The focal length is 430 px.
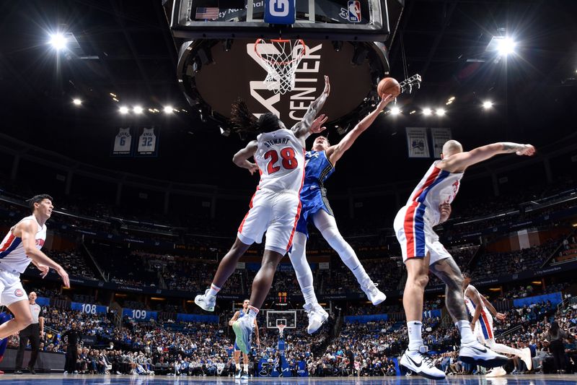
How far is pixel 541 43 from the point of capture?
18109 millimetres

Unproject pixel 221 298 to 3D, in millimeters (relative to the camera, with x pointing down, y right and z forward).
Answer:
(8008, -5094, 32312)

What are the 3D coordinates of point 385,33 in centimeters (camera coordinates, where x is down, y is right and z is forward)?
(-218, 133, 588)

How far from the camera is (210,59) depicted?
384 inches

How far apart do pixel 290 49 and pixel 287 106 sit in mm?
1674

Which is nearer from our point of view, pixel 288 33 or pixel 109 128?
pixel 288 33

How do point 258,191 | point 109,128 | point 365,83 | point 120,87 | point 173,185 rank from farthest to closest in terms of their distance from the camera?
point 173,185 → point 109,128 → point 120,87 → point 365,83 → point 258,191

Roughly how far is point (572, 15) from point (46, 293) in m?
29.8

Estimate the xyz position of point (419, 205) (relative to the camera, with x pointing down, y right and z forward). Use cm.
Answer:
(13, 133, 435)

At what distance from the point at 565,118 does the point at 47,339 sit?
29242 mm

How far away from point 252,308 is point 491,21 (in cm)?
1680

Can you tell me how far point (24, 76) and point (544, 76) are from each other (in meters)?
25.4

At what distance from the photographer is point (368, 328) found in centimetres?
2914

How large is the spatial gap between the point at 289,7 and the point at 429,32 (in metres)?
12.7

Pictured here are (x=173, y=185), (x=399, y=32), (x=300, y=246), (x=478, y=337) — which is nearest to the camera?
(x=300, y=246)

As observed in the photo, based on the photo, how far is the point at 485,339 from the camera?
7.59m

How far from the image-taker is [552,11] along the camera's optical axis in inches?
636

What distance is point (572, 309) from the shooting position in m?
18.4

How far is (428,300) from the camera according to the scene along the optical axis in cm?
3272

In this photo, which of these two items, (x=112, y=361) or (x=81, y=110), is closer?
(x=112, y=361)

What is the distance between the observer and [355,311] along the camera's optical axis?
33094mm

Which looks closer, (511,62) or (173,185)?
(511,62)

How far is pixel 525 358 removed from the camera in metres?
7.95
